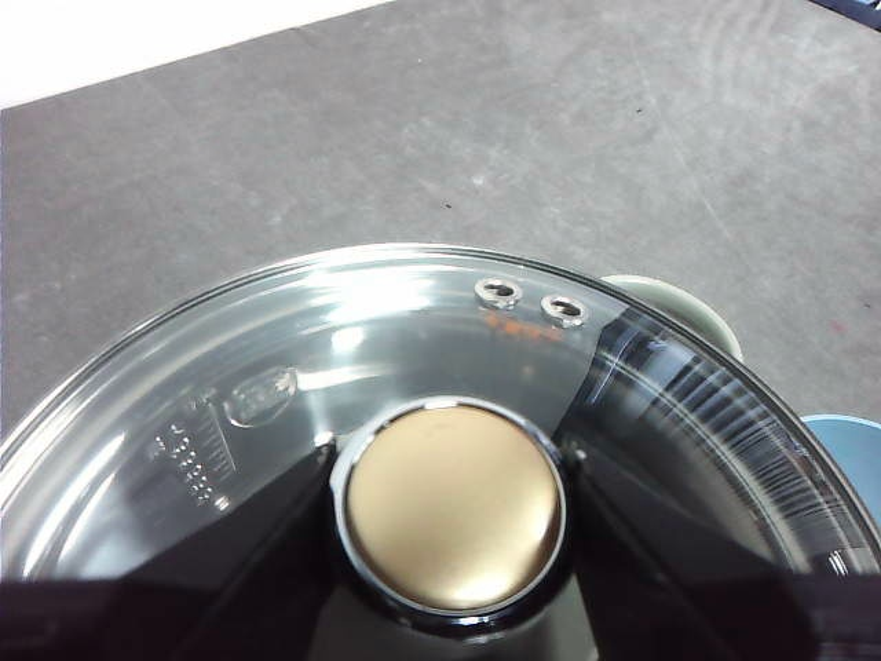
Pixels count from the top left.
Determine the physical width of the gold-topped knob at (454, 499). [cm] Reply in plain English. That'd be about 3.5 cm.
